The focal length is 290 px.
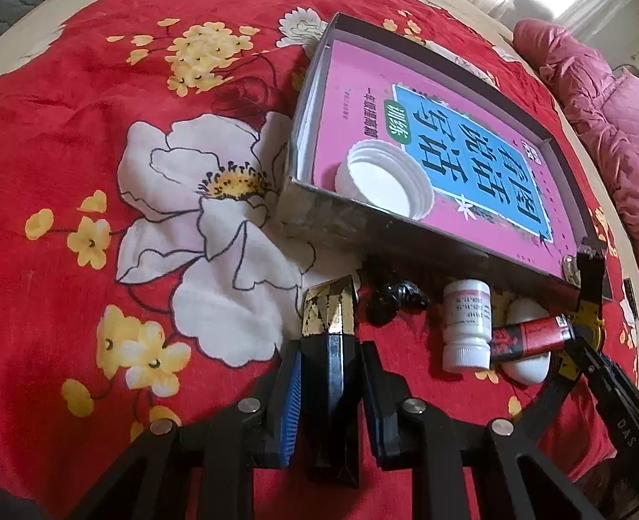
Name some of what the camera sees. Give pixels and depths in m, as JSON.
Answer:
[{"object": "white cap", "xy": [384, 177], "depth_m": 0.145}, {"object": "pink book", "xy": [456, 142], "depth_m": 0.205}, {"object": "white pill bottle", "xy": [467, 327], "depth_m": 0.129}, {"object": "red flowered cloth", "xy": [99, 156], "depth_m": 0.110}, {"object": "box", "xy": [337, 223], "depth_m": 0.122}, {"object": "red tube", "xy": [534, 337], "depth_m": 0.137}]

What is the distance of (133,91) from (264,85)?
0.288 feet

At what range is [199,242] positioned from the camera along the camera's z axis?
0.103 metres

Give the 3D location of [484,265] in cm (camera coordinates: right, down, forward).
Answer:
(8.6, 0.2, 13.6)

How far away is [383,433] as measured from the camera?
2.58 inches

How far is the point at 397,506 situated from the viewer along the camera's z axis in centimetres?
9.6

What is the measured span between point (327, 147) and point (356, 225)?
0.061m

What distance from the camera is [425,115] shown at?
0.207m

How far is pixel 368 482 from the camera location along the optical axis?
0.322 feet

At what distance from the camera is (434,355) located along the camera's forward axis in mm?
138

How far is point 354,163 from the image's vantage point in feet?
0.463

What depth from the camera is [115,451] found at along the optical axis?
74 millimetres

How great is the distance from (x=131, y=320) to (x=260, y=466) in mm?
70

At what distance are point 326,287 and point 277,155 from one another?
72mm

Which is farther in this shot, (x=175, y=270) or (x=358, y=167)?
(x=358, y=167)

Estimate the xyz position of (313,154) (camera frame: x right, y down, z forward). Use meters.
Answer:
(-0.003, -0.057, 0.151)

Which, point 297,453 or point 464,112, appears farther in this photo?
point 464,112

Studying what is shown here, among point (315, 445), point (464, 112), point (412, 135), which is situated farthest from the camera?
point (464, 112)
